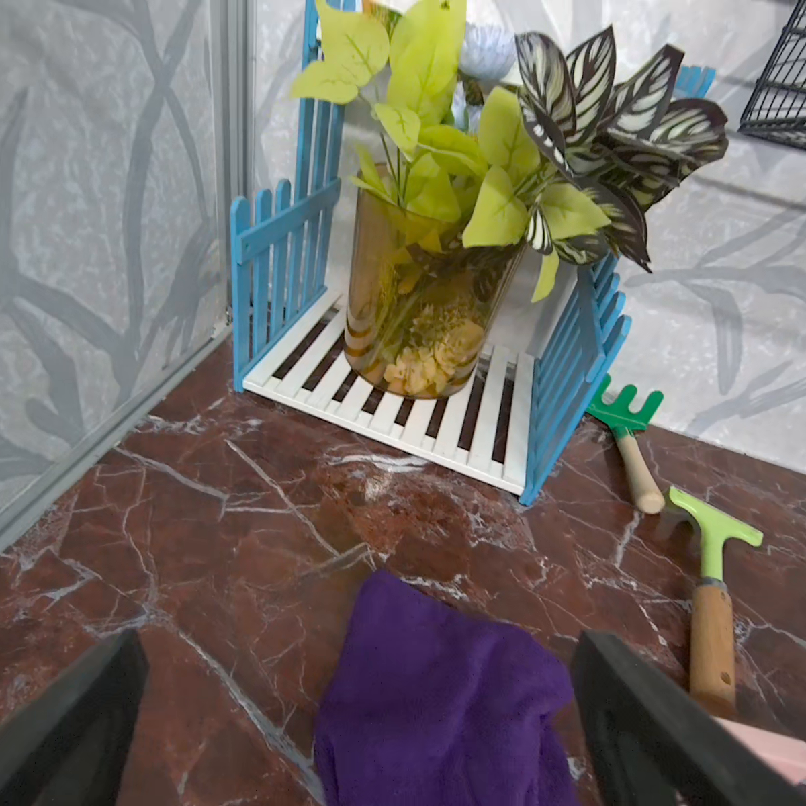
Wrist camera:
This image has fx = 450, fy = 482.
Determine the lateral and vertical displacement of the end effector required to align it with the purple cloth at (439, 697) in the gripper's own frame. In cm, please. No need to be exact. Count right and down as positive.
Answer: 5, 17
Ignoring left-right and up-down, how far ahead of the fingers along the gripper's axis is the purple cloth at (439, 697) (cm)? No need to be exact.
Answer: 9
